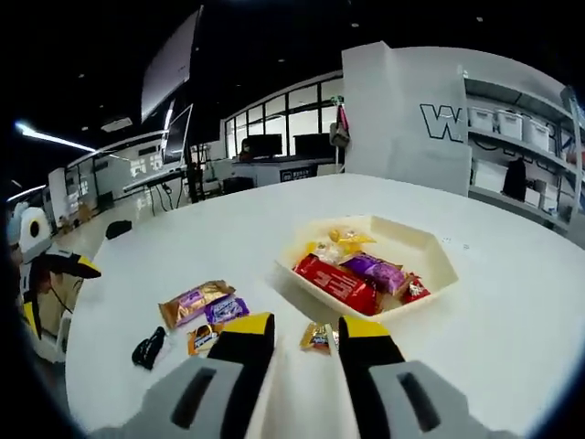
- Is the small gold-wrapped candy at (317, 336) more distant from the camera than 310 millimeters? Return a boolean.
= False
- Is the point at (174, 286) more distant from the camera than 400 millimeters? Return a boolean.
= False
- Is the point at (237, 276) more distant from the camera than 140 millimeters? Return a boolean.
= True
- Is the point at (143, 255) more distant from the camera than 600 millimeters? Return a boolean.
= False
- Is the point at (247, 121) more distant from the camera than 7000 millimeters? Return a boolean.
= False
